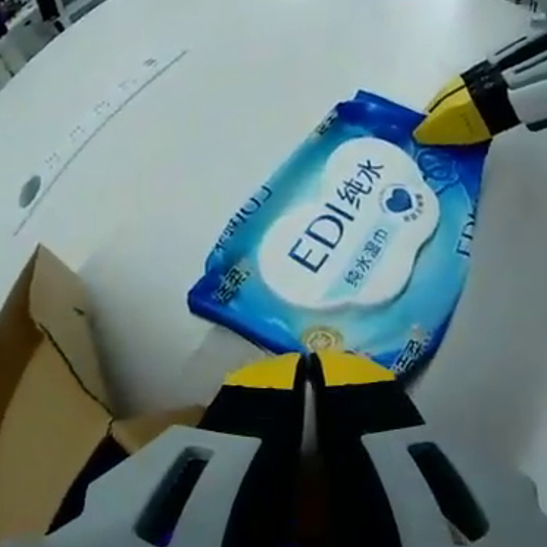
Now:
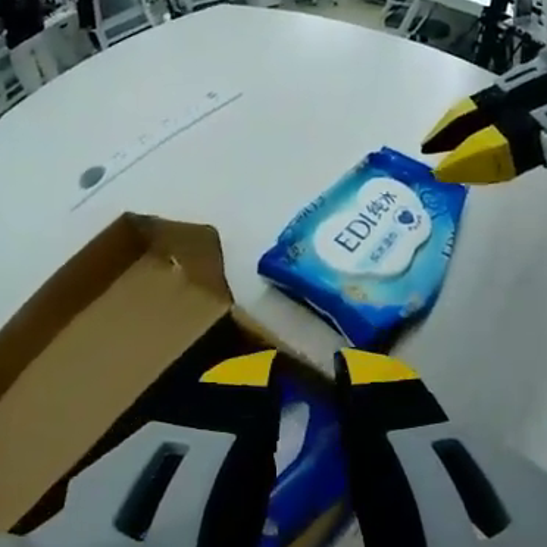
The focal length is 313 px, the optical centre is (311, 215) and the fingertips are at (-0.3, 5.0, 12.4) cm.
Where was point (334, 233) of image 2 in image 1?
[288, 242]
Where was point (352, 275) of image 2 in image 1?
[318, 311]
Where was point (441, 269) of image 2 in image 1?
[458, 279]
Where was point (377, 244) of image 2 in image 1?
[355, 254]
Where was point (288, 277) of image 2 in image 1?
[228, 321]
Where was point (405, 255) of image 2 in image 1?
[400, 265]
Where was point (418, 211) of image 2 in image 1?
[417, 186]
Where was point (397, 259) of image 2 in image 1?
[389, 274]
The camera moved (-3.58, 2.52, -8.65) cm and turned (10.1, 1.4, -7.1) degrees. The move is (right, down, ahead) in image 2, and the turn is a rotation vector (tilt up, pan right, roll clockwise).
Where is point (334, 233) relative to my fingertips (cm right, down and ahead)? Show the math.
Same point in image 1: (288, 242)
Lens distortion: small
Without the rotation = (288, 242) rotated by (-10.1, -1.4, 7.1) degrees = (273, 295)
Shift in y = 295 − 233 = 62 px
Pixels from centre = 295 − 215 = 80 px
Depth = (focal length × move down − pixels from centre × move ahead) ÷ shift = (313 × 2.52 − 80 × (-8.65)) ÷ 62 = (788.76 − (-692)) ÷ 62 = 1480.76 ÷ 62 = 23.9 cm
Right of the camera = (x − centre x) × depth ÷ focal length = (334 − 311) × 23.9 ÷ 313 = 1.8 cm
Down from the camera = (y − centre y) × depth ÷ focal length = (233 − 215) × 23.9 ÷ 313 = 1.4 cm
From the fingertips = (right, down, depth) − fingertips = (1.8, 1.4, 23.9) − (-0.3, 5.0, 12.4) = (2.1, -3.6, 11.5) cm
Between the fingers? no
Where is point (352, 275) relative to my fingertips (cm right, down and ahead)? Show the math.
Same point in image 1: (318, 311)
Lens distortion: small
Without the rotation = (318, 311) rotated by (-10.1, -1.4, 7.1) degrees = (294, 375)
Shift in y = 375 − 275 = 100 px
Pixels from centre = 375 − 215 = 160 px
Depth = (focal length × move down − pixels from centre × move ahead) ÷ shift = (313 × 2.52 − 160 × (-8.65)) ÷ 100 = (788.76 − (-1384)) ÷ 100 = 2172.76 ÷ 100 = 21.7 cm
Right of the camera = (x − centre x) × depth ÷ focal length = (352 − 311) × 21.7 ÷ 313 = 2.8 cm
Down from the camera = (y − centre y) × depth ÷ focal length = (275 − 215) × 21.7 ÷ 313 = 4.2 cm
From the fingertips = (right, down, depth) − fingertips = (2.8, 4.2, 21.7) − (-0.3, 5.0, 12.4) = (3.1, -0.8, 9.3) cm
Between the fingers? no
